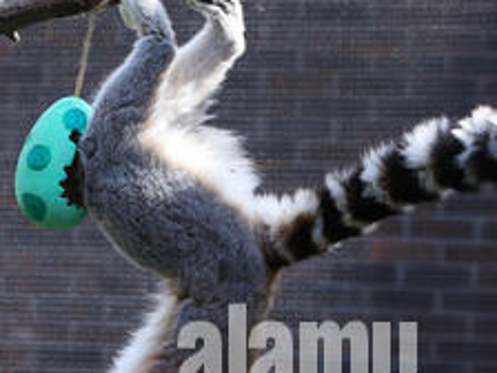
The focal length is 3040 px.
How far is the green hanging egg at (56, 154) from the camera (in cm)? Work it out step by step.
Opposite edges: (65, 96), (56, 228)
Actual size ≈ 24.7 cm
Size in the image = √((65 - 56)² + (228 - 96)²) = 132 px
Depth = focal length × actual size / size in the image = 3040 × 24.7 / 132 = 568.8 cm
